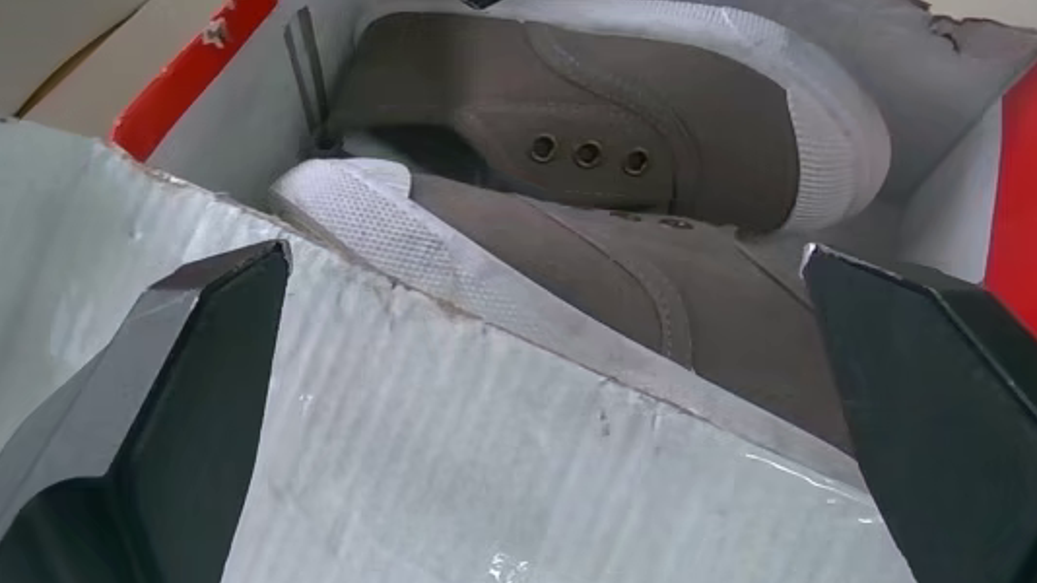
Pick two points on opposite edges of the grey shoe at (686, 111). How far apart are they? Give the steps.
Physical size ≈ 14.4 cm
Endpoints: (352, 63), (889, 141)
Size in the image = √((889 − 352)² + (141 − 63)²) = 543 px
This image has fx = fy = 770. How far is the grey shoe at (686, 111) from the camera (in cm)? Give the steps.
Depth = focal length × physical size ÷ size in the image = 770 × 14.4 ÷ 543 = 20.4 cm
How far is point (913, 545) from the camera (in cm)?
7.8
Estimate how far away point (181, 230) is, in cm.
14.1
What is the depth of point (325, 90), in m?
0.22
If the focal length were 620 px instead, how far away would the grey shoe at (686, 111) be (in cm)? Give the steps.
Depth = focal length × physical size ÷ size in the image = 620 × 14.4 ÷ 543 = 16.4 cm
